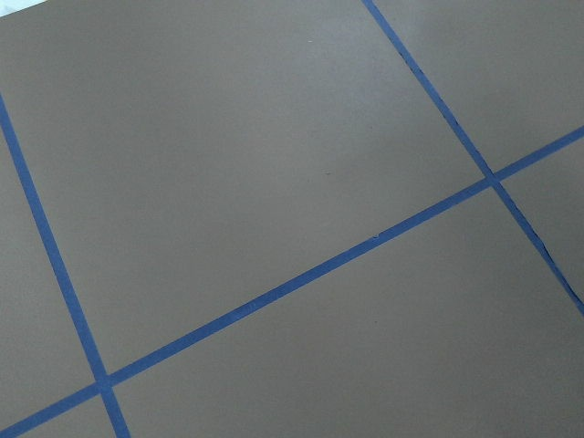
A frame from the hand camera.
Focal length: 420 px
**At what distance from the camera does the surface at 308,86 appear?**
44.0 cm.

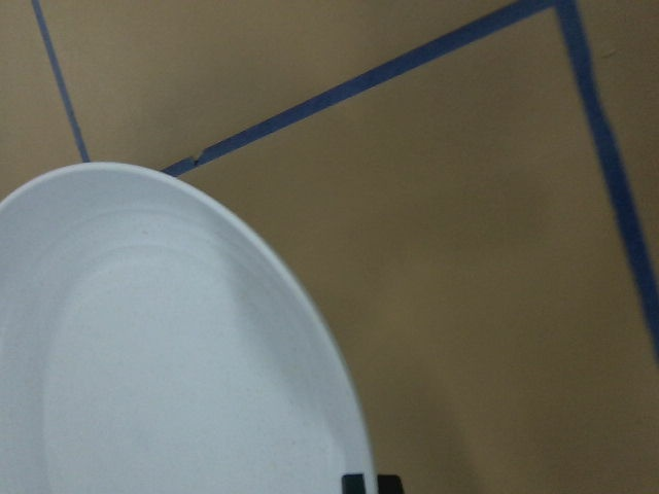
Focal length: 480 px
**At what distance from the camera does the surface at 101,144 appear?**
41.7 cm.

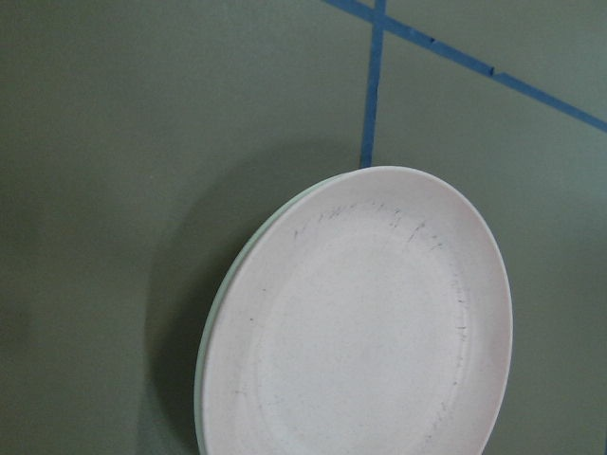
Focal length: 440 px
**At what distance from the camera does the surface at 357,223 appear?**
26.3 cm.

